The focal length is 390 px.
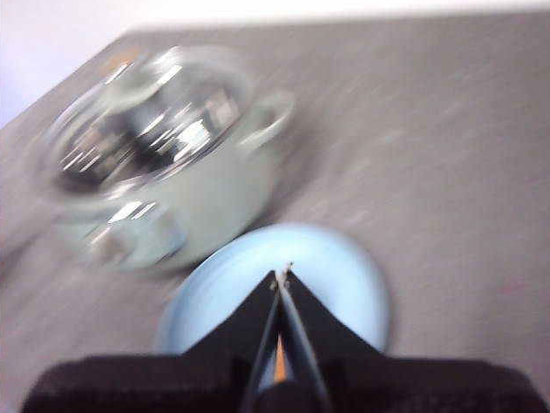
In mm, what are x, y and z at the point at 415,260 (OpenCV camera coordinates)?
(136, 52, 379)

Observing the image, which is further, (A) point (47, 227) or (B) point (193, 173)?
(A) point (47, 227)

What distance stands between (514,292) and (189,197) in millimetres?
296

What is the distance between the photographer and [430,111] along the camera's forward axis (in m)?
0.520

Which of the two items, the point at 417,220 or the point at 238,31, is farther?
the point at 238,31

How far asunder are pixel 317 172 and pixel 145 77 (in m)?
0.228

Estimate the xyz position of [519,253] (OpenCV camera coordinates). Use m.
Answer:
(0.221, 0.042, 0.355)

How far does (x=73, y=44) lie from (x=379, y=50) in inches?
31.84

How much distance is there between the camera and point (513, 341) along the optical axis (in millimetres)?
308

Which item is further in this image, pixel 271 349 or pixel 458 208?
pixel 458 208

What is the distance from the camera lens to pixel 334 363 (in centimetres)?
6.7

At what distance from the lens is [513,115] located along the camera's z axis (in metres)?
0.475

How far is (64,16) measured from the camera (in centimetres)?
98.8

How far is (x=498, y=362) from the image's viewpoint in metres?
0.301

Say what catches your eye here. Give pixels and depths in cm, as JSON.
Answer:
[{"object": "plate", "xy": [343, 275], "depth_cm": 37.9}]

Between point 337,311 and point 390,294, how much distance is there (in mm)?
51

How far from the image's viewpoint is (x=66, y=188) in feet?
1.239

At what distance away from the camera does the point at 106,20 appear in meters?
0.983
